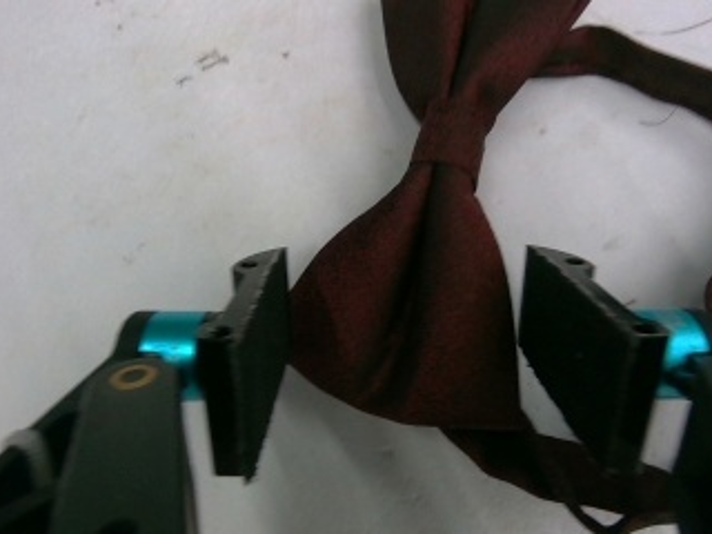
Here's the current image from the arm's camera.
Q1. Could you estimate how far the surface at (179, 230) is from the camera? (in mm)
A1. Roughly 124 millimeters.

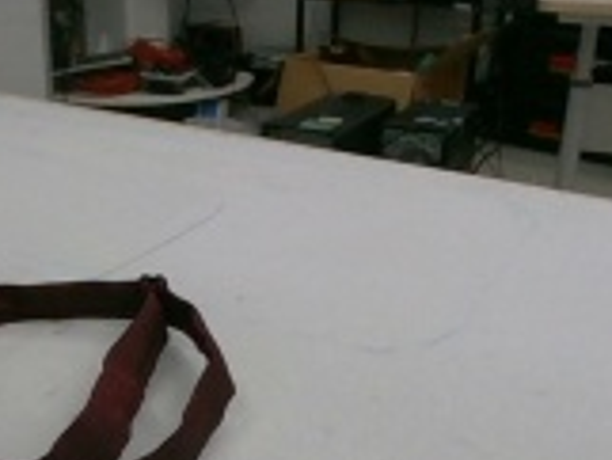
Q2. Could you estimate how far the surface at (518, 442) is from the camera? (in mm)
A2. Roughly 228 millimeters.

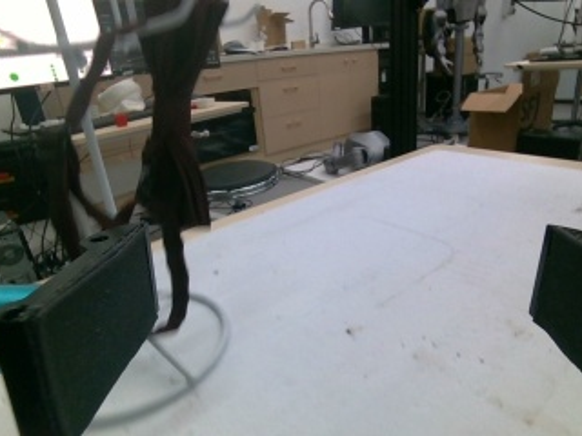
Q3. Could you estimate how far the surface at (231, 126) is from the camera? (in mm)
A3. Roughly 2917 millimeters.

